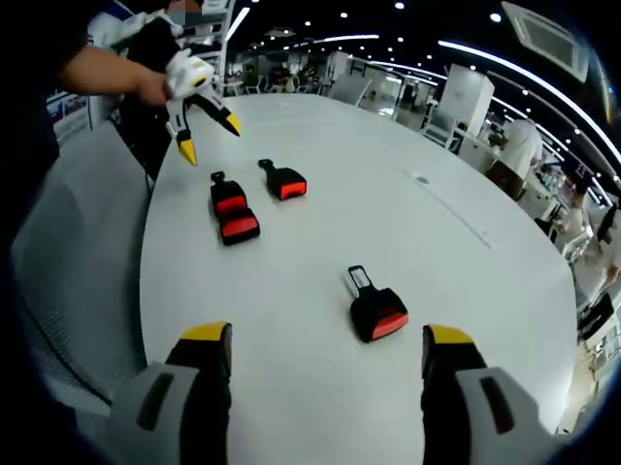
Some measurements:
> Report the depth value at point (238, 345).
164 millimeters
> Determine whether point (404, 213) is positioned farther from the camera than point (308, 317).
yep
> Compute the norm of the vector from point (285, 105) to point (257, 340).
1223 millimeters
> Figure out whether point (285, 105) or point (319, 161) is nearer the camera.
point (319, 161)
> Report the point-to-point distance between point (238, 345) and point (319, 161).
409 millimeters
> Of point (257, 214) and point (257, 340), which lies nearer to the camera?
point (257, 340)
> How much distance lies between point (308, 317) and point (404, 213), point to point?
258 millimeters
